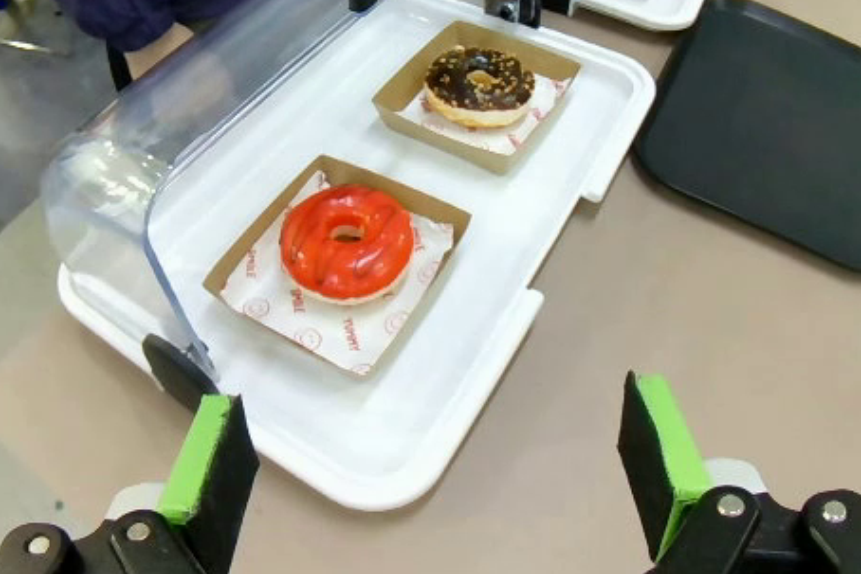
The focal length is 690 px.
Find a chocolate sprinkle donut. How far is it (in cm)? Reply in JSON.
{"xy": [469, 78], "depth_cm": 57.8}
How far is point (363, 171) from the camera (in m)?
0.504
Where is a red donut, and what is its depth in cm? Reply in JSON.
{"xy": [348, 239], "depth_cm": 46.8}
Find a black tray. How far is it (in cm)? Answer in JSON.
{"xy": [776, 118], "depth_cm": 58.3}
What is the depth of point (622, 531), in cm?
35.5
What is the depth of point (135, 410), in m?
0.423
